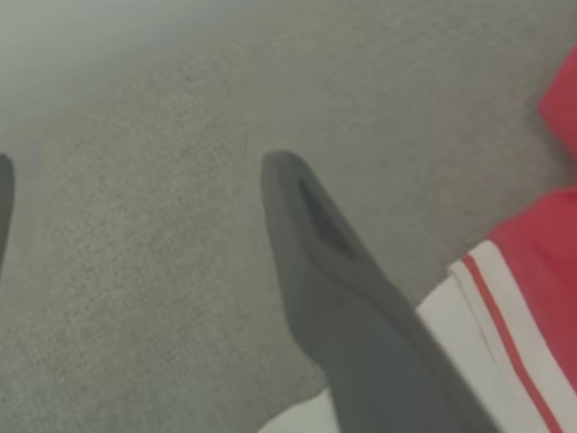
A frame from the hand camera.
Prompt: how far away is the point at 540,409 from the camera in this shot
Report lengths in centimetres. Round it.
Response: about 24 centimetres

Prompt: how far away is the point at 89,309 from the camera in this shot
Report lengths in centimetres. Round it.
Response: about 27 centimetres

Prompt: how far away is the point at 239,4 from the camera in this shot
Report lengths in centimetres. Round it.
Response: about 53 centimetres

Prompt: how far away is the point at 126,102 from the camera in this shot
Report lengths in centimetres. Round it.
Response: about 35 centimetres

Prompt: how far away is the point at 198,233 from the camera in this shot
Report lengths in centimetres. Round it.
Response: about 29 centimetres

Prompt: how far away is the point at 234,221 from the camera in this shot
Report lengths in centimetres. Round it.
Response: about 29 centimetres

